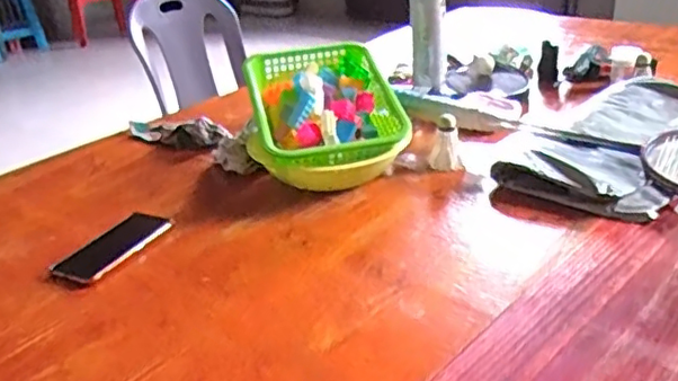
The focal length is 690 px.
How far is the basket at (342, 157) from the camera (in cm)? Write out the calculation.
Edges: (248, 136), (413, 135)
True span across the line of sight ≈ 27.1 cm
Apparent span = √((413 - 248)² + (136 - 135)²) = 165 px
Distance = focal length · true span / apparent span = 690 · 27.1 / 165 = 113.3 cm
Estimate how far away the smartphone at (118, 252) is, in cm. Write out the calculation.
Edges: (65, 279), (161, 216)
True span across the line of sight ≈ 15.7 cm
Apparent span = √((161 - 65)² + (279 - 216)²) = 115 px
Distance = focal length · true span / apparent span = 690 · 15.7 / 115 = 94.2 cm
